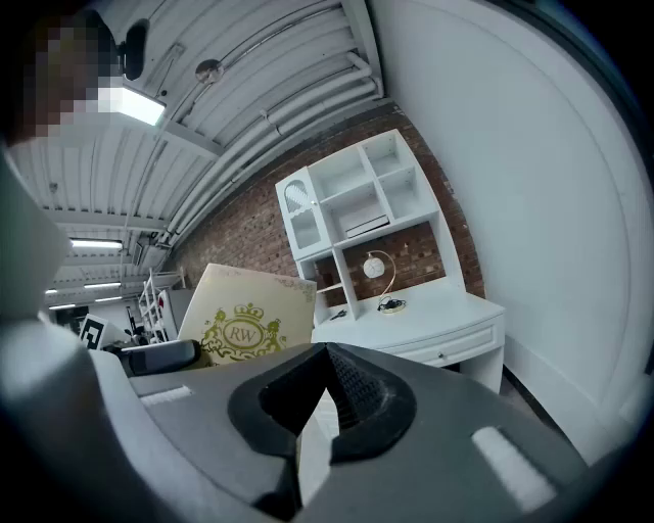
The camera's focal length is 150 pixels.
<question>Roughly how much farther back than the surface at <208, 313> is the surface at <359, 133> in m? No need to be exact.</question>
<answer>1.09</answer>
<question>How far is the surface at <306, 199> from where the picture was taken in m? No need to be exact.</question>
<answer>1.07</answer>
<question>How far does the surface at <373, 154> lie from the point of view of this shot in m? No need to be exact.</question>
<answer>1.06</answer>
<question>Is the camera closer to the surface at <396, 279> than to the surface at <366, 343>?</question>
<answer>No.</answer>
<question>Quick one: depth of the surface at <423, 249> in m? No need to be exact.</question>
<answer>1.08</answer>
<question>Measure the surface at <208, 313> to the surface at <396, 279>, straight line. I need it in m. No need to be exact.</question>
<answer>1.22</answer>
